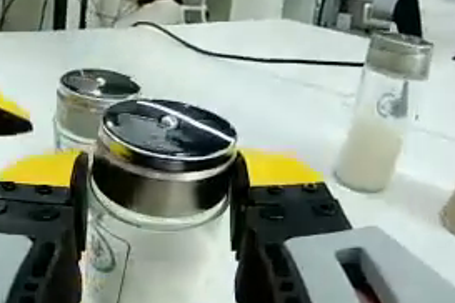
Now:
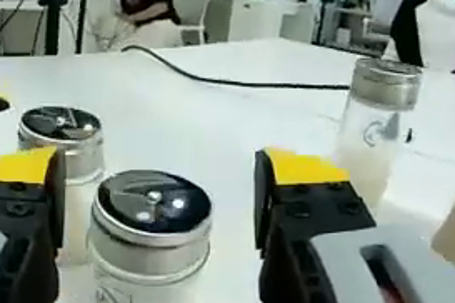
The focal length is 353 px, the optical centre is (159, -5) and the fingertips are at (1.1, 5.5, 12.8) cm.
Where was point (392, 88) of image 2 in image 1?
[407, 57]
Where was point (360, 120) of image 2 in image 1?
[374, 91]
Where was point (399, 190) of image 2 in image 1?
[410, 162]
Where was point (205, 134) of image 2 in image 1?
[219, 104]
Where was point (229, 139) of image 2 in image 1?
[242, 109]
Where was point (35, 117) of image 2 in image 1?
[76, 79]
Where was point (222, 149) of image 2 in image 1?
[236, 118]
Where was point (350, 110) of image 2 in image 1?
[365, 81]
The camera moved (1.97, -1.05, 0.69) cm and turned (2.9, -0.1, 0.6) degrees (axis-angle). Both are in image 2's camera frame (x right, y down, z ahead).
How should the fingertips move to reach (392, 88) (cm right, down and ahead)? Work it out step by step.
In image 1: (407, 57)
Lens distortion: too large to triangulate
Estimated depth ≈ 18.8 cm
Right of the camera ≈ 15.2 cm
Down from the camera ≈ 6.1 cm
From the fingertips = (right, down, depth) - fingertips = (15.2, 6.1, 18.8) - (1.1, 5.5, 12.8) = (14.1, 0.6, 6.0) cm
Between the fingers? no
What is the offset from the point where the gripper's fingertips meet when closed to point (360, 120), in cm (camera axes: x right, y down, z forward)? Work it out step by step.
In image 1: (374, 91)
Lens distortion: too large to triangulate
Estimated depth ≈ 20.2 cm
Right of the camera ≈ 13.7 cm
Down from the camera ≈ 8.6 cm
From the fingertips = (right, down, depth) - fingertips = (13.7, 8.6, 20.2) - (1.1, 5.5, 12.8) = (12.6, 3.1, 7.4) cm
Between the fingers? no
